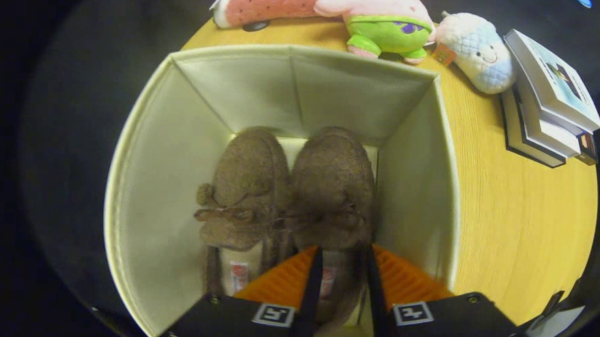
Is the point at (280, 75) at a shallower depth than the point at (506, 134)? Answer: Yes.
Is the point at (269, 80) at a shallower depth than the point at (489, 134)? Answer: Yes.
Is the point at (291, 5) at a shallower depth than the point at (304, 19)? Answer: Yes.
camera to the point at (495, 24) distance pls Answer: Roughly 26.8cm.
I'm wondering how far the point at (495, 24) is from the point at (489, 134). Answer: Roughly 37.8cm.
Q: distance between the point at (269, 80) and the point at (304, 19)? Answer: Roughly 34.0cm.
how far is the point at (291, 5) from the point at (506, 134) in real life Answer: Roughly 47.1cm.
